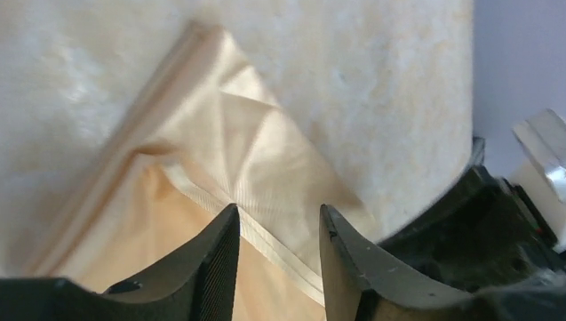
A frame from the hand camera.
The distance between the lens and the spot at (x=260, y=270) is 278 millimetres.
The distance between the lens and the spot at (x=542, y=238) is 236 millimetres.
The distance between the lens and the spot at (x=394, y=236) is 300 millimetres.
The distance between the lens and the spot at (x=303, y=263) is 323 millimetres.
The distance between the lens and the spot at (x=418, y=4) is 421 millimetres.
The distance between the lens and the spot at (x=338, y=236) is 109 millimetres.
